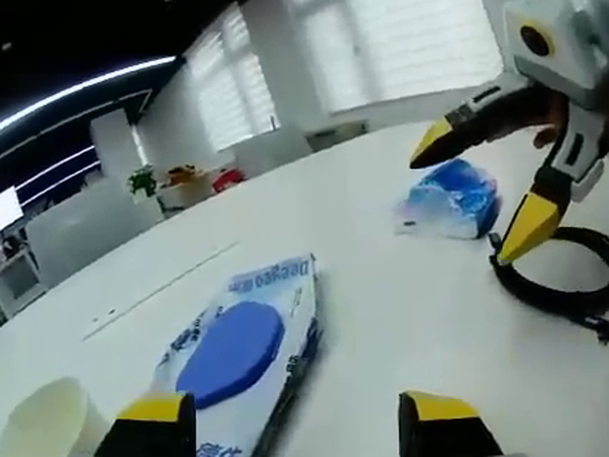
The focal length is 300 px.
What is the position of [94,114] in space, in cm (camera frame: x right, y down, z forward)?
(-390.0, -225.5, 433.5)

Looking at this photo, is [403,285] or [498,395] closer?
[498,395]

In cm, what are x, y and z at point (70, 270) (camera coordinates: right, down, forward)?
(-85.0, 12.8, 84.0)

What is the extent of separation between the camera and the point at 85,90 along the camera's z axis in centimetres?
338.2

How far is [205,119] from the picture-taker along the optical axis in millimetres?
4188

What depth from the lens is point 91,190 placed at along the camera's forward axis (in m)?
0.940

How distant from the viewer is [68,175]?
13.857 feet

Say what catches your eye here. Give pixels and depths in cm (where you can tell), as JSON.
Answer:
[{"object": "small blue packet", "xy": [454, 197], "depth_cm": 29.4}, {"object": "cream cup", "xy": [40, 433]}, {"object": "coiled black cable", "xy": [565, 273]}, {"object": "white table", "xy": [423, 322], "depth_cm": 18.8}]

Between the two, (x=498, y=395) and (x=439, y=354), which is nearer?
(x=498, y=395)

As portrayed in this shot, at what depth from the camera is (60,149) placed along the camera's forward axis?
13.502ft

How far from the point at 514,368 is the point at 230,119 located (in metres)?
4.144

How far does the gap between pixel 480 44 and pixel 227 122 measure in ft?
10.592

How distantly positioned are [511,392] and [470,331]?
55 millimetres

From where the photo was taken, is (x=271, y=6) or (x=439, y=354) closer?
(x=439, y=354)

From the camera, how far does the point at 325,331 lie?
0.698 feet

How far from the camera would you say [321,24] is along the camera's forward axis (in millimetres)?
2319

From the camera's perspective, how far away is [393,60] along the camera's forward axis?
6.838ft

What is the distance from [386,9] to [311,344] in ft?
8.487
